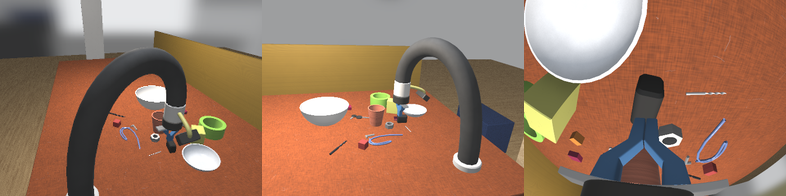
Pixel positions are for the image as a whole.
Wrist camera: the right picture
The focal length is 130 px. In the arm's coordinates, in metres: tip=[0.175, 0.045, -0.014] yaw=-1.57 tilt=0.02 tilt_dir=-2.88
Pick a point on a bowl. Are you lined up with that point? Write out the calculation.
Bowl: pixel (582, 35)
Going straight down, the gripper lands at: (646, 123)
Gap right in the picture: about -0.061 m
Gap up in the picture: about 0.078 m
Picture right, in the arm's axes = (cos(yaw), sin(yaw)) = (cos(-1.57), sin(-1.57)) = (0.001, -1.000)
Picture up, in the arm's axes = (-sin(yaw), cos(yaw)) = (1.000, 0.001)
Move = gap right * picture right + gap up * picture up = -0.061 * (0.001, -1.000) + 0.078 * (1.000, 0.001) = (0.078, 0.061) m
Target = tip + move = (0.175, 0.045) + (0.078, 0.061) = (0.253, 0.106) m
Distance to move = sqrt(0.078^2 + 0.061^2) = 0.099 m
Lined up (within 0.02 m)? 0.099 >= 0.02, so no
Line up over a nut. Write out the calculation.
Nut: pixel (670, 132)
Going straight down, the gripper lands at: (646, 123)
Gap right in the picture: about 0.029 m
Gap up in the picture: about -0.040 m
Picture right, in the arm's axes = (cos(yaw), sin(yaw)) = (cos(-1.57), sin(-1.57)) = (0.001, -1.000)
Picture up, in the arm's axes = (-sin(yaw), cos(yaw)) = (1.000, 0.001)
Move = gap right * picture right + gap up * picture up = 0.029 * (0.001, -1.000) + (-0.040) * (1.000, 0.001) = (-0.040, -0.029) m
Target = tip + move = (0.175, 0.045) + (-0.040, -0.029) = (0.135, 0.016) m
Distance to move = sqrt((-0.040)^2 + (-0.029)^2) = 0.049 m
Already lined up (within 0.02 m)? 0.049 >= 0.02, so no
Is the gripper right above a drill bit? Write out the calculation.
Drill bit: pixel (704, 93)
Going straight down, the gripper lands at: (646, 123)
Gap right in the picture: about 0.062 m
Gap up in the picture: about 0.014 m
Picture right, in the arm's axes = (cos(yaw), sin(yaw)) = (cos(-1.57), sin(-1.57)) = (0.001, -1.000)
Picture up, in the arm's axes = (-sin(yaw), cos(yaw)) = (1.000, 0.001)
Move = gap right * picture right + gap up * picture up = 0.062 * (0.001, -1.000) + 0.014 * (1.000, 0.001) = (0.014, -0.062) m
Target = tip + move = (0.175, 0.045) + (0.014, -0.062) = (0.189, -0.017) m
Distance to move = sqrt(0.014^2 + (-0.062)^2) = 0.064 m
Lined up (within 0.02 m)? 0.064 >= 0.02, so no
